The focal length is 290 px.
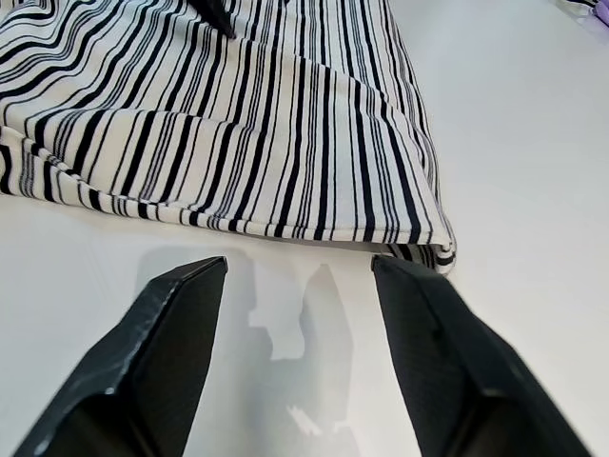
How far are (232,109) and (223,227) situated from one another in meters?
0.086

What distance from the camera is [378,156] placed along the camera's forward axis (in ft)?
0.607

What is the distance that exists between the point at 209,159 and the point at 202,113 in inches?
1.47

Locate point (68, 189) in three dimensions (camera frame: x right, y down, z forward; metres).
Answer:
(-0.114, -0.027, 0.140)

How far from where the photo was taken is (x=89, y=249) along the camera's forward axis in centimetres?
13.3

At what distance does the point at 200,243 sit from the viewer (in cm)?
14.6

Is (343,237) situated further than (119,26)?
No

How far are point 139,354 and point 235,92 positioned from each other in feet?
0.613

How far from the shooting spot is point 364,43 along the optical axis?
0.266m

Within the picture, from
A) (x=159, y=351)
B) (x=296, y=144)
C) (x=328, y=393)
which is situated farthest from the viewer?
(x=296, y=144)

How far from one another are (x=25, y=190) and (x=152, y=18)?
16.0 cm

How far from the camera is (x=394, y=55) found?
0.884 feet

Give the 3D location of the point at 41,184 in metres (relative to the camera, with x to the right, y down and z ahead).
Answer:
(-0.126, -0.029, 0.139)

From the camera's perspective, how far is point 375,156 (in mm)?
185

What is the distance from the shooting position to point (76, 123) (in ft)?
0.496

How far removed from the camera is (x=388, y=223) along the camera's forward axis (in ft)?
0.497

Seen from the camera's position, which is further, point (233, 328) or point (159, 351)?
point (233, 328)

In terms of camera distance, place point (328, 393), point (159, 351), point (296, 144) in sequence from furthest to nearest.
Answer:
point (296, 144)
point (328, 393)
point (159, 351)

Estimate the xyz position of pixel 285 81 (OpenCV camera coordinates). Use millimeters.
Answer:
(-12, -118, 209)

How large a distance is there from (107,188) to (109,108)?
53mm

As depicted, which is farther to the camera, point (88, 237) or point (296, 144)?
point (296, 144)

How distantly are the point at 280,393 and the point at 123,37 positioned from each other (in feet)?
0.812

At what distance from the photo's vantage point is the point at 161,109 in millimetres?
173
